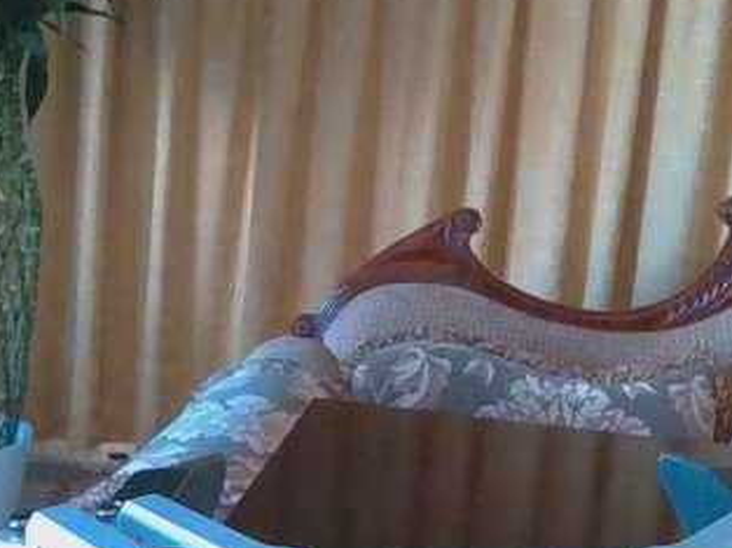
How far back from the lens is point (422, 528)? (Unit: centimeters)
56.7 centimeters.

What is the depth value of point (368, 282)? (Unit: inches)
75.7 inches.

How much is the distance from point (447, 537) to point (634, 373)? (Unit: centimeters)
126.1 centimeters.

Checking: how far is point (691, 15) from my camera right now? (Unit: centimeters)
230.1 centimeters.

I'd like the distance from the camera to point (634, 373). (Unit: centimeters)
172.8 centimeters.

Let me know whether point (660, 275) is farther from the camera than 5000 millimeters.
Nope.

